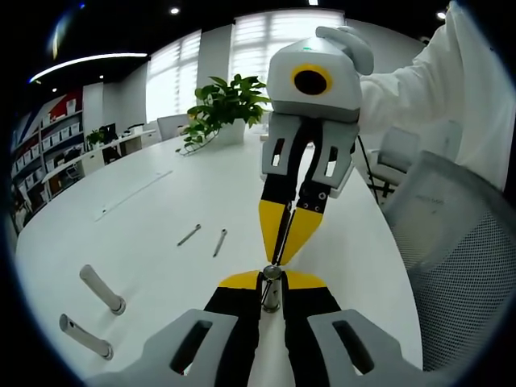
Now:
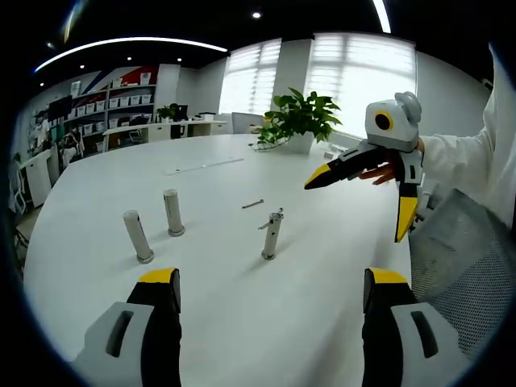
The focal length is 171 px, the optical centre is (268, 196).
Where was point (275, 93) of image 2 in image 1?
[197, 87]
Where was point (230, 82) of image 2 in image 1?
[153, 87]
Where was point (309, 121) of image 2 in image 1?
[236, 107]
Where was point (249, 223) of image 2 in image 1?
[192, 266]
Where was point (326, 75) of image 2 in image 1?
[250, 57]
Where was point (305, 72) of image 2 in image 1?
[228, 58]
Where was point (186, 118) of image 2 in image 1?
[116, 137]
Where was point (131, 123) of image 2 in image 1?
[66, 159]
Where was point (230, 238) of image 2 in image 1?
[177, 297]
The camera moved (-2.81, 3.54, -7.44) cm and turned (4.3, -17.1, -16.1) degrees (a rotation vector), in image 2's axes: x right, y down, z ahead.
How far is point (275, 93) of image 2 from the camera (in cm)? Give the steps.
Same point in image 1: (197, 87)
Lens distortion: too large to triangulate
Depth: about 265.1 cm
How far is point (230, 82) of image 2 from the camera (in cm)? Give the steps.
Same point in image 1: (153, 87)
Lens distortion: too large to triangulate
Depth: about 332.7 cm
